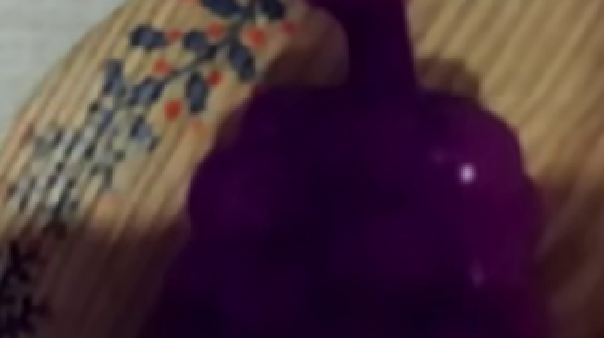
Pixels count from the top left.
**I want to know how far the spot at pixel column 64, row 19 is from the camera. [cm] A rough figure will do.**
It's about 15 centimeters away.

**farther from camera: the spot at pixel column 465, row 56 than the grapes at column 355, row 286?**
Yes.

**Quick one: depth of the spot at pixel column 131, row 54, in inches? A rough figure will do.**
The spot at pixel column 131, row 54 sits about 6 inches away.

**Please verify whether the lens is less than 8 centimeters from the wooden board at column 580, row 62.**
No.

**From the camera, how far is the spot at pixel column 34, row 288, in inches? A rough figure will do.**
Maybe 6 inches.

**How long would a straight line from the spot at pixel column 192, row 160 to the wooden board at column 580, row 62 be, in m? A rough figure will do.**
0.09 meters

